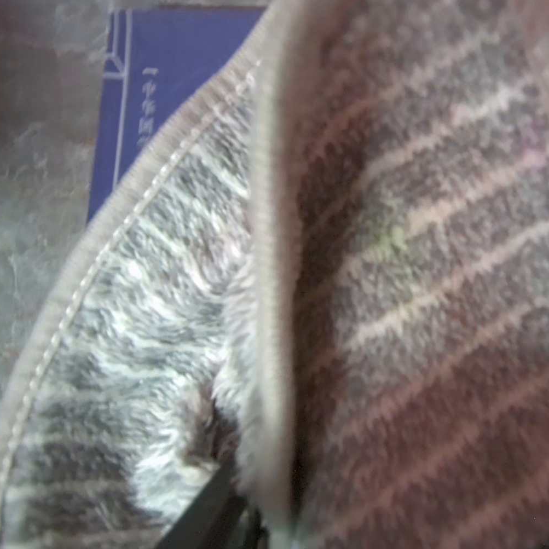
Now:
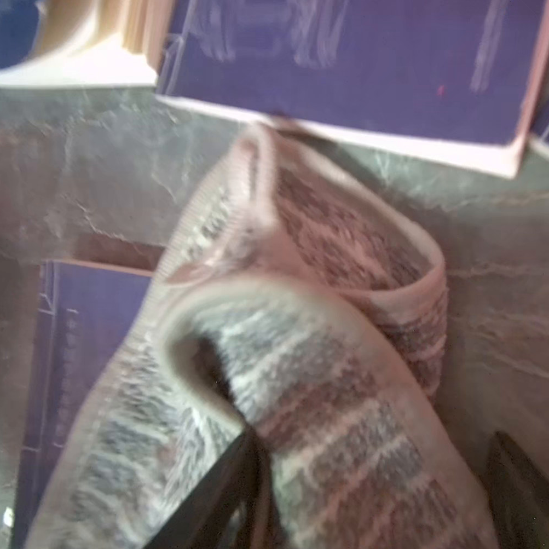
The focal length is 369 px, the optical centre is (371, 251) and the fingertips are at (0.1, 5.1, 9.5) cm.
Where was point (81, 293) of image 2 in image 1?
[162, 47]
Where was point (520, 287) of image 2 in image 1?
out of view
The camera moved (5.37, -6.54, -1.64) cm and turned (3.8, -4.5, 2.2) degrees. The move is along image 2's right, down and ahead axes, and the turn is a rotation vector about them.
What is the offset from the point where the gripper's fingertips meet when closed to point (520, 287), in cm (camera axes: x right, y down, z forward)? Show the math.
Match in image 1: out of view, so can't triangulate
Estimated depth ~ 10.1 cm
Right of the camera = (x - centre x) * depth / focal length = (520 - 371) * 10.1 / 369 = 4.1 cm
Down from the camera = (y - centre y) * depth / focal length = (287 - 251) * 10.1 / 369 = 1.0 cm
From the fingertips = (right, down, depth) - fingertips = (4.1, 1.0, 10.1) - (0.1, 5.1, 9.5) = (4.0, -4.1, 0.6) cm
If I closed now, would that point be between the fingertips? no
